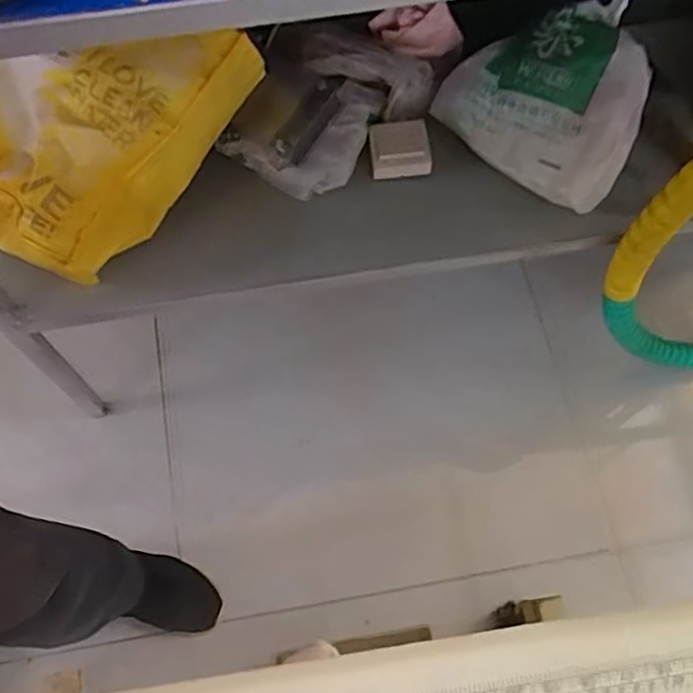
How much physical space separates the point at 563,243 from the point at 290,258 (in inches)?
16.26

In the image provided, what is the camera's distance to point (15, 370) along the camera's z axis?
55.88 inches

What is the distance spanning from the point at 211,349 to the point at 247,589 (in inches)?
25.89

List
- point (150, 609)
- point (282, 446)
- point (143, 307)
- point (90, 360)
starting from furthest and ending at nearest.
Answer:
point (282, 446) → point (90, 360) → point (150, 609) → point (143, 307)

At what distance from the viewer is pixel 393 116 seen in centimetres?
108.2

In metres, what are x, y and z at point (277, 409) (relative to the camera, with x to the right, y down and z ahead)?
(-0.149, 0.137, 1.433)

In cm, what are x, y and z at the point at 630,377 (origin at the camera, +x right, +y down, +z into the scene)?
(60.9, 6.9, 147.2)

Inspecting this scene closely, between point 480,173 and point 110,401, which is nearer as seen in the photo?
point 480,173

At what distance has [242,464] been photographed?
4.917 feet

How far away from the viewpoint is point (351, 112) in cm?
104.5

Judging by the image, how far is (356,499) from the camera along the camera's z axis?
5.193 ft

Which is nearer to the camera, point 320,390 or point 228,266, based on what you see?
point 228,266

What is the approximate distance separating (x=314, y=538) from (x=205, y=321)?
61.6cm

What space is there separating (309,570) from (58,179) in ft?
3.655

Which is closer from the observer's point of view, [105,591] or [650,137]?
[105,591]

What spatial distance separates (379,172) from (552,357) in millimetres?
641

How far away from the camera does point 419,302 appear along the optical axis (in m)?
1.287

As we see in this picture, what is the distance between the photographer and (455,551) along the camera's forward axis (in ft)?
5.277

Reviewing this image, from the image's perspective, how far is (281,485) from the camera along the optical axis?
5.116 ft

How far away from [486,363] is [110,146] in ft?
3.033

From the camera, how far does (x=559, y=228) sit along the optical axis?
40.27 inches

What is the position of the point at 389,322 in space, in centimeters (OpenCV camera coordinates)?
(8.4, -4.6, 132.5)

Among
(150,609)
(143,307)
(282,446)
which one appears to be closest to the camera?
(143,307)
